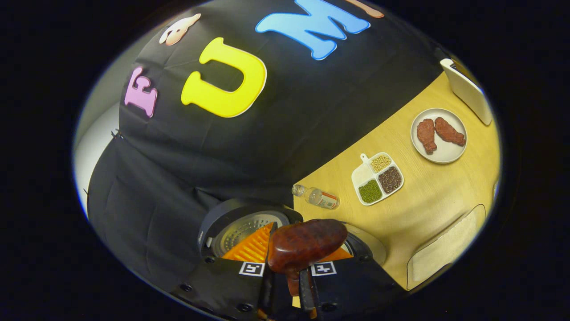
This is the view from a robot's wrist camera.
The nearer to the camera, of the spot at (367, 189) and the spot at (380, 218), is the spot at (380, 218).
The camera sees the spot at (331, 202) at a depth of 18.8 inches.
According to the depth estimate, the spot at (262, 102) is 20.3 inches from the camera.
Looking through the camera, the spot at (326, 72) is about 16.6 inches away.
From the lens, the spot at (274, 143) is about 25.8 inches away.
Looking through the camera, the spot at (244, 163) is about 29.1 inches away.
